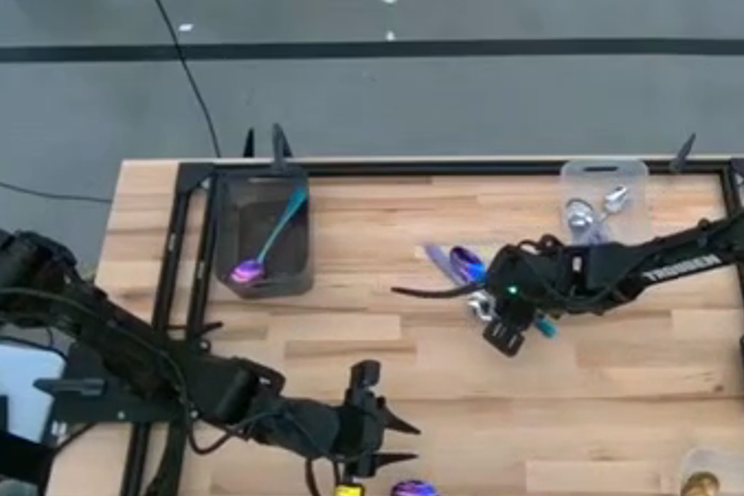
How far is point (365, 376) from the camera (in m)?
0.859
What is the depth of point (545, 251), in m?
1.005
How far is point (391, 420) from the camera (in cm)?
87.5
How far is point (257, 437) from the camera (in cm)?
79.3
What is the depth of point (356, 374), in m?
0.872
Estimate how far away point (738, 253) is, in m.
0.713
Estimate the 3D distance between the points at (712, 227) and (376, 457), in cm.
46.6
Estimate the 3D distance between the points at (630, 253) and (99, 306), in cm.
57.1
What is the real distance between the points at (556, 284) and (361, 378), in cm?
26.7
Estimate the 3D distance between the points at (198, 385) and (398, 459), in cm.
26.0
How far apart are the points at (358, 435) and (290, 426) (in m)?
0.086
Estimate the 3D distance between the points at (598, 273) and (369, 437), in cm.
32.6
